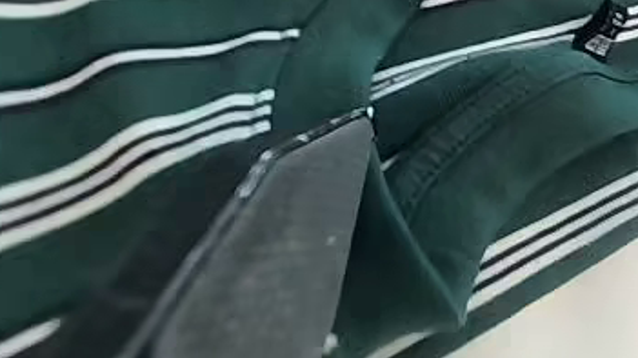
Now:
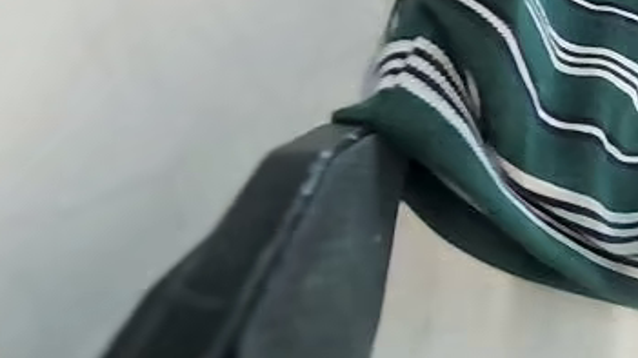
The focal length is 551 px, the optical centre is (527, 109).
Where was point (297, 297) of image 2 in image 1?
on the gripper
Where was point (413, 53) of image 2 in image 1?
out of view
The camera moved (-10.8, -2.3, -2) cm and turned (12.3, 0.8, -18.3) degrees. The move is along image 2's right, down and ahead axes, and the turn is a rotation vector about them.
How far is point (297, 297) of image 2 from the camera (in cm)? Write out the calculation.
Match in image 1: it moves with the camera, so can't triangulate
Depth by eye ≈ 6.3 cm
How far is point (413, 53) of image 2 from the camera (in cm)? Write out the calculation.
Match in image 1: out of view, so can't triangulate
Depth by eye ≈ 10.6 cm
